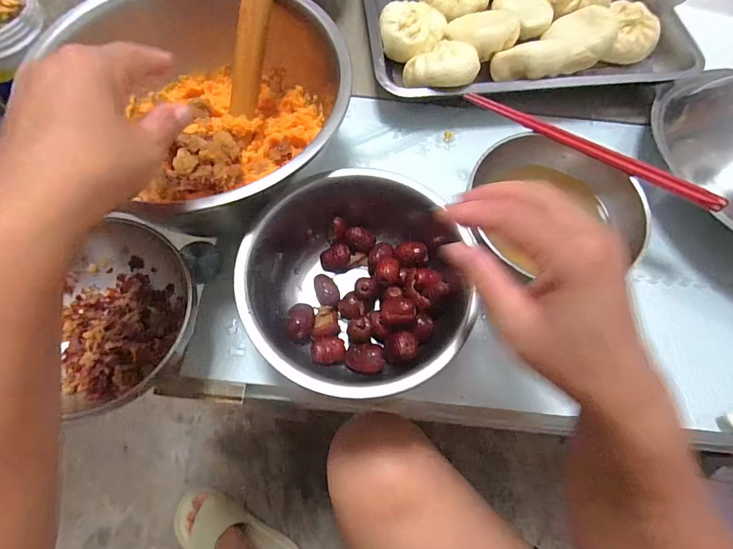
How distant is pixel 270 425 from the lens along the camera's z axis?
81.5 centimetres

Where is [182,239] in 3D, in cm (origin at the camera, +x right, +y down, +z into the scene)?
(-17.3, -3.3, 36.7)

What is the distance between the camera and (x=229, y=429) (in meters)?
0.815

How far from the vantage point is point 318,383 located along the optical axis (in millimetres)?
270

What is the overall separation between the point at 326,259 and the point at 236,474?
0.624 meters

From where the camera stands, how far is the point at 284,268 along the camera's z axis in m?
0.352

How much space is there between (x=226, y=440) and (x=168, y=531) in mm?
180

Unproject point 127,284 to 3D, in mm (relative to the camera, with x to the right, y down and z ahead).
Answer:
(-212, 9, 344)

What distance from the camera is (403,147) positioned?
17.81 inches

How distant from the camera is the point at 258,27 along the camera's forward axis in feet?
1.204

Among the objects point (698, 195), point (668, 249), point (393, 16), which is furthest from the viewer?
point (393, 16)

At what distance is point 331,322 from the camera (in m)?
0.341

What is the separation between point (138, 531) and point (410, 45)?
0.942 metres

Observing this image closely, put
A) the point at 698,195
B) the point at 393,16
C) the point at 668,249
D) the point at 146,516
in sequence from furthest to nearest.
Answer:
the point at 146,516, the point at 393,16, the point at 668,249, the point at 698,195

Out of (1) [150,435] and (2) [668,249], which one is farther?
(1) [150,435]

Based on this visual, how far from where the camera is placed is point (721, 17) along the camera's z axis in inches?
21.45

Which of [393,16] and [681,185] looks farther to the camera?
[393,16]

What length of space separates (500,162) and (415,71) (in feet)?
0.453

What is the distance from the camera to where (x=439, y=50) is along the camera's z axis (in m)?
0.412

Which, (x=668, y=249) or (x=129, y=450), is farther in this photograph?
(x=129, y=450)

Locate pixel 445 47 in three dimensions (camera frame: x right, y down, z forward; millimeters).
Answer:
(86, -247, 423)

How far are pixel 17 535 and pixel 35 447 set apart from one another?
3.6 cm

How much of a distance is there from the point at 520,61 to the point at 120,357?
1.581 ft
